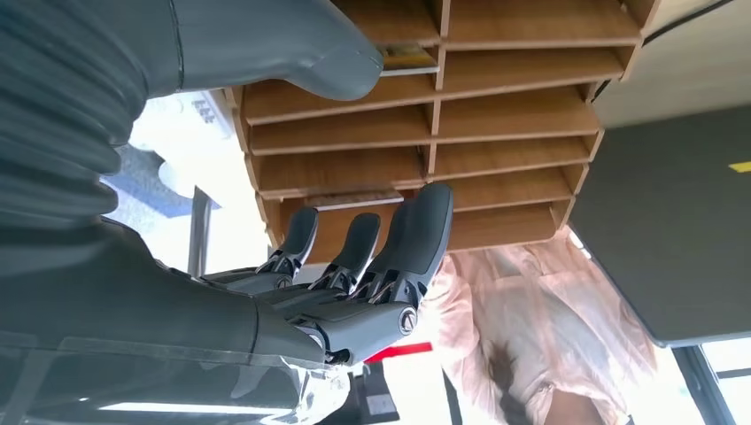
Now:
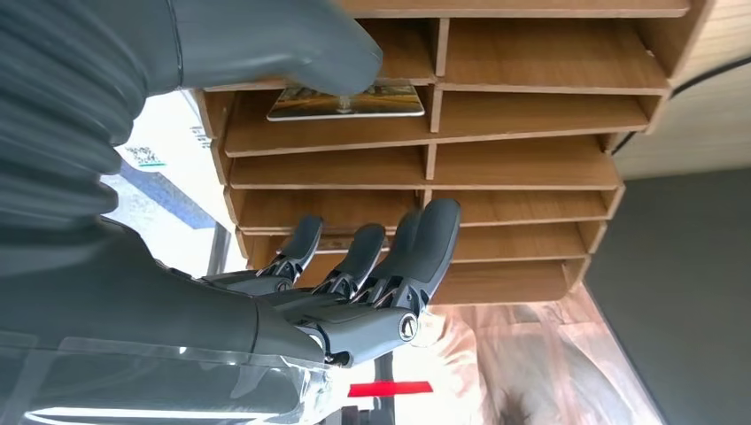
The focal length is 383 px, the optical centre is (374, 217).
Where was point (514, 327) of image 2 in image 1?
[498, 282]
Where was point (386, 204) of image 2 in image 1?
[395, 161]
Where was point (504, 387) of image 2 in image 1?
[491, 337]
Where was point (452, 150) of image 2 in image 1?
[454, 106]
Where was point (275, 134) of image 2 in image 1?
[292, 98]
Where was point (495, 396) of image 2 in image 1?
[484, 345]
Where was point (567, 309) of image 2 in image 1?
[545, 261]
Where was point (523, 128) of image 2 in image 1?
[517, 81]
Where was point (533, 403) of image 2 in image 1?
[518, 347]
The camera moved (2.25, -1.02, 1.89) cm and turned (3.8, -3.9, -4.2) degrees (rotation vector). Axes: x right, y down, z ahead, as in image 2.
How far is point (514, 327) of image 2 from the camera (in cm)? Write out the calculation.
In image 1: (498, 282)
Lens distortion: small
With the camera's turn undone = (498, 282) rotated by (-3.8, 3.9, 4.2) degrees = (523, 321)
Disparity in x = 523 - 514 = 9 px, too small to triangulate
Depth ≈ 74.8 cm
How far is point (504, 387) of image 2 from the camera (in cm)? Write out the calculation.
In image 1: (491, 337)
Lens distortion: small
With the camera's turn undone = (491, 337) rotated by (-3.8, 3.9, 4.2) degrees = (513, 378)
Disparity in x = 513 - 504 = 9 px, too small to triangulate
Depth ≈ 70.0 cm
